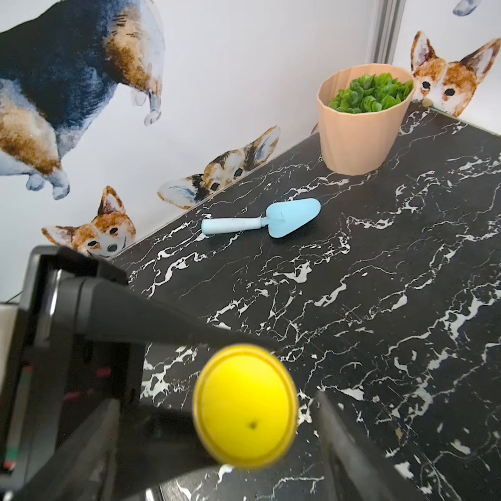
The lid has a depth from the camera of 86 millimeters.
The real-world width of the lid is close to 33 millimeters.
